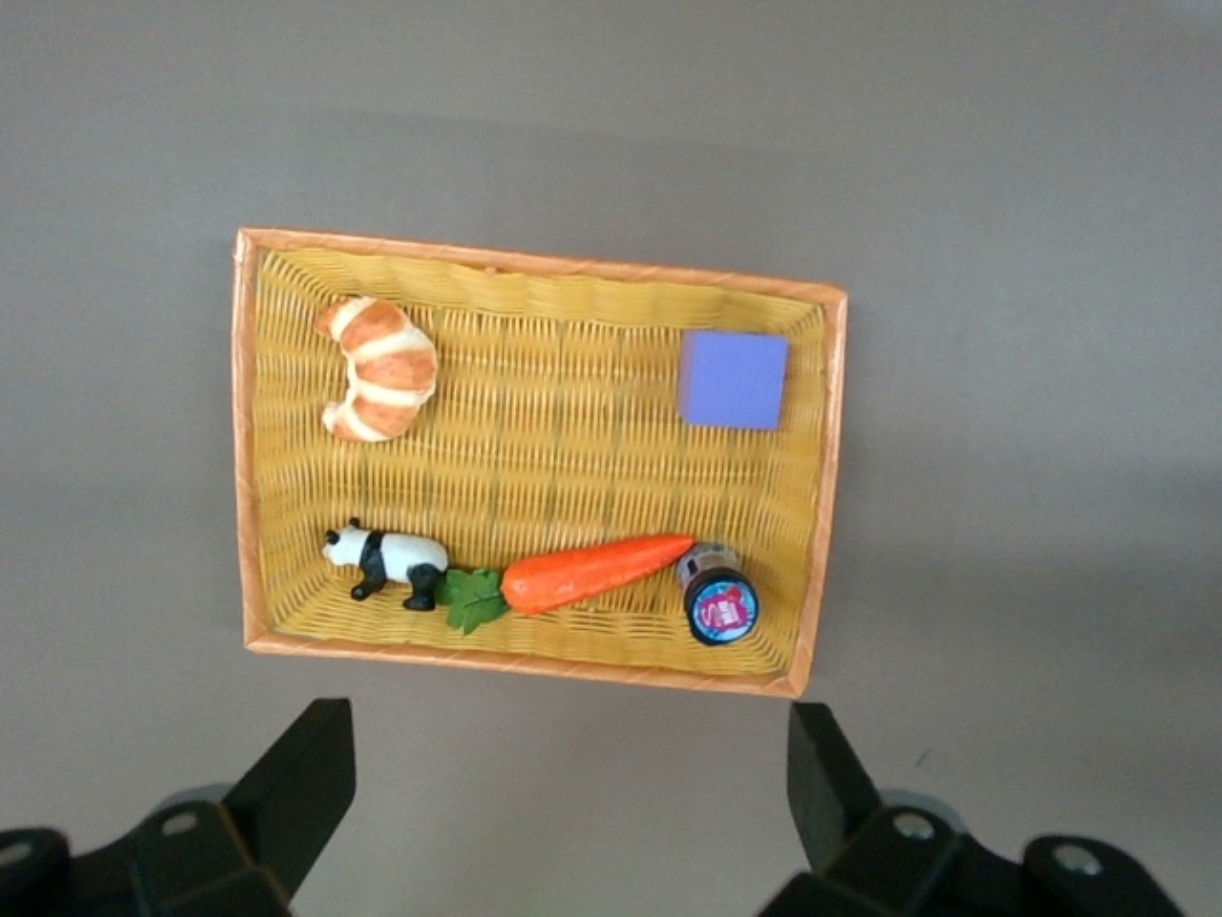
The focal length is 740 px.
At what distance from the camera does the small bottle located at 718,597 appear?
~0.480 metres
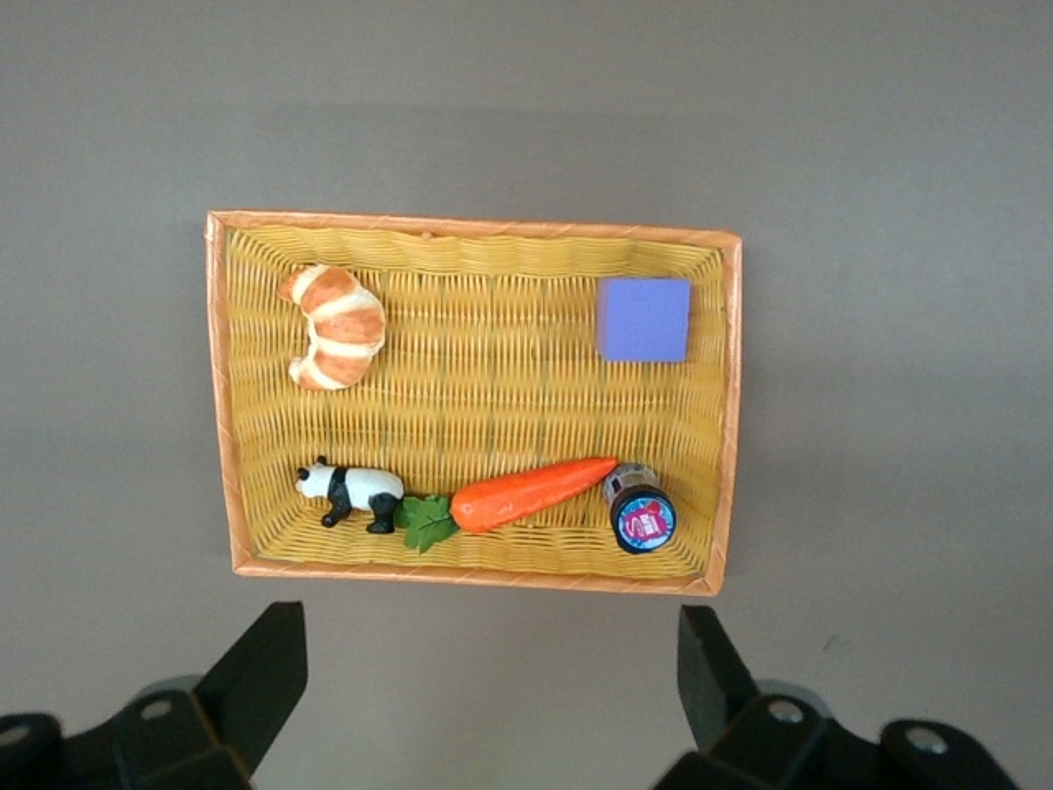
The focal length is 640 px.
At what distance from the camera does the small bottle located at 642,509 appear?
~0.471 metres
